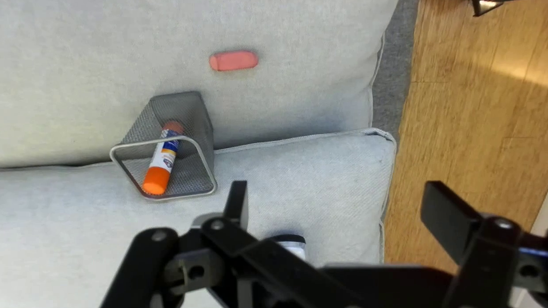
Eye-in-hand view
Prompt: In the actual world, the spot at (93, 82) is how far from the glue stick @ (162, 158)?
Response: 0.134 m.

Prompt: How far into the scene is the spot at (51, 142), counting from the camera?
Response: 0.457 m.

Prompt: distance camera the spot at (493, 255)
Response: 0.091 m.

Prompt: Say how far the spot at (51, 142) is from the spot at (117, 136).
Response: 0.091 m.

Prompt: What depth would a depth sensor at the camera report for the glue stick @ (162, 158)?
Response: 0.403 m.

Prompt: Does the camera see the spot at (346, 281) at a greater distance than the spot at (117, 136)? Reply YES or NO.
Response: NO.

Prompt: If I'm looking through this camera, how far away is the spot at (122, 40)?
Response: 0.392 m.

